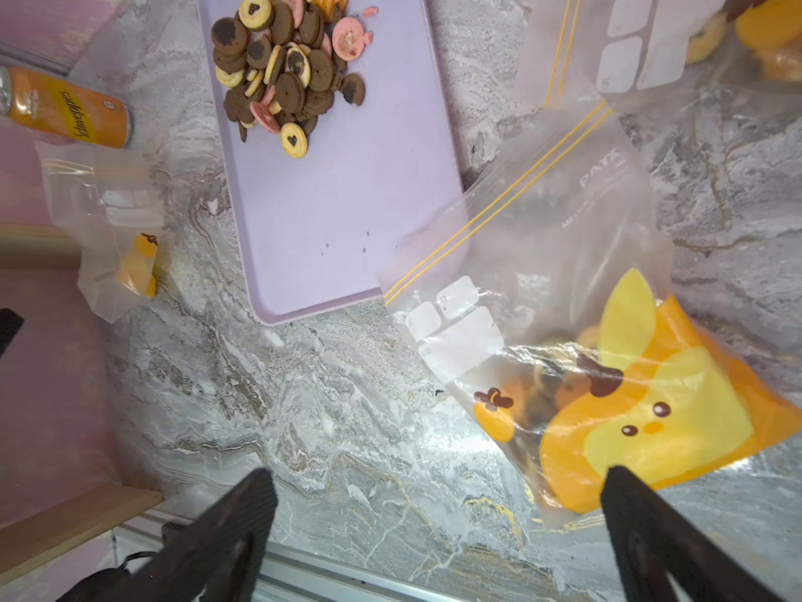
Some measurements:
1. Which way across the photo must the lilac tray at x=325, y=209 be dragged so that it reaches the ziploc bag at x=529, y=299? Answer right or left. Format: JSON
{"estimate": "right"}
2. Given that the yellow-and-orange cartoon pouch at x=665, y=408 won't move, must the lilac tray at x=325, y=209 go left or right to reach it? Format: JSON
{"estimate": "right"}
3. Judging by depth from the camera, is the lilac tray at x=325, y=209 farther or closer than the yellow-and-orange cartoon pouch at x=665, y=408? Format: JSON
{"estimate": "farther"}
4. vertically in the picture, does the ziploc bag at x=529, y=299 go down or up to reach the yellow-and-orange cartoon pouch at x=665, y=408? Format: JSON
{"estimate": "down"}
